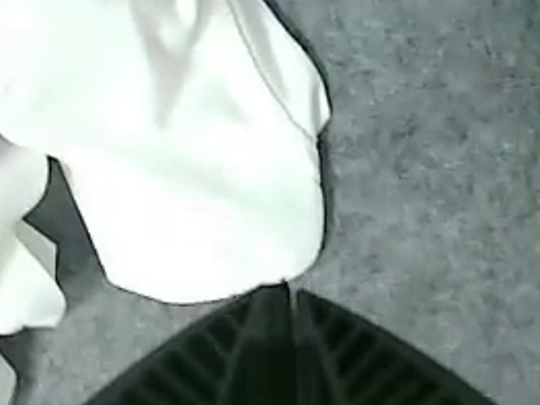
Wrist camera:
the camera and point x=292, y=325 less than 0.06 m apart? Answer yes or no.
No.

Which sits further from the lens, point x=87, y=301 or the crumpled white shirt at x=3, y=48?
Point x=87, y=301.

Work out how far point x=148, y=35 is from the camera's viewpoint. Report lengths in meters.
0.242 m.

From the camera's point of view, how much farther is point x=118, y=231 than point x=9, y=5? Report lengths in meters.
0.043 m.

